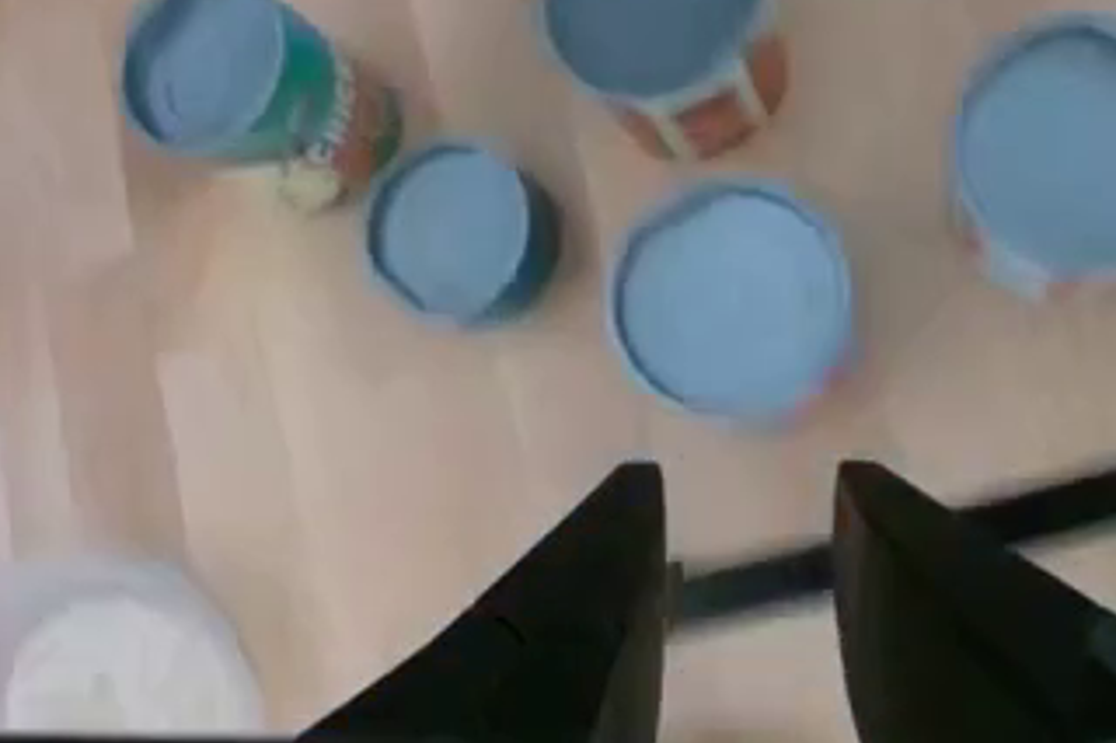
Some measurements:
how wide is the small teal can located at (x=462, y=221), more than 1 inch?
Answer: Yes.
What's the z-distance of the small teal can located at (x=462, y=221) from the camera? Tell me briefly.
Answer: The depth is 15.7 inches.
